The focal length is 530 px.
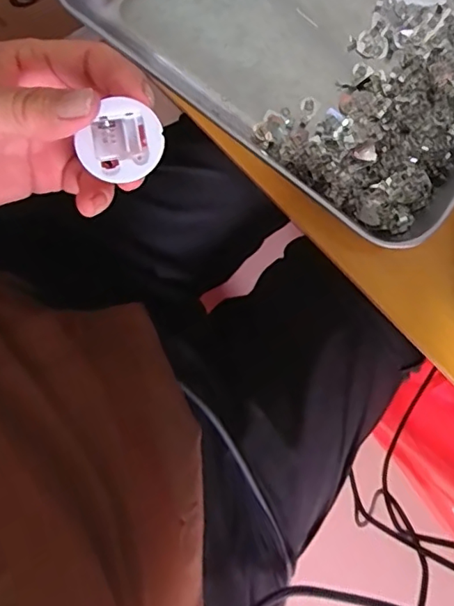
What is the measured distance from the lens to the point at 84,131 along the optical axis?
19.5 centimetres

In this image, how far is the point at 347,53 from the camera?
29.2 cm

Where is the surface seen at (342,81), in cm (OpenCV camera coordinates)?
(7.0, -13.3, 29.1)

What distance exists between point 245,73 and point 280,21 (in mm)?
42

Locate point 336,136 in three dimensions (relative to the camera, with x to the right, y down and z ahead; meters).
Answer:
(0.064, -0.097, 0.290)

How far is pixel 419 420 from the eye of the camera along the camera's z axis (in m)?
0.638

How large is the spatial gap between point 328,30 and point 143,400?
243 mm

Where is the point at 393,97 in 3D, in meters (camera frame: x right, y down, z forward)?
(0.099, -0.120, 0.285)

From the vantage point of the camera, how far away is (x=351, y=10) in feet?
0.954

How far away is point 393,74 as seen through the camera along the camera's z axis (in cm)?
28.5

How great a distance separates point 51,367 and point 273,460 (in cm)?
18.7

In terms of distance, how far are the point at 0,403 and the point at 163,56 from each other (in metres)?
0.202

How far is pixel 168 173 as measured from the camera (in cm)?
43.4

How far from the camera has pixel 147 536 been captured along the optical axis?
302 mm

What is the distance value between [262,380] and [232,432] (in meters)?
0.044

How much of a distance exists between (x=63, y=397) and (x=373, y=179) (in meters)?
0.195

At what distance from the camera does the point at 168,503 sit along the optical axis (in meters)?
0.320

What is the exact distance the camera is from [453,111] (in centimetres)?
27.9
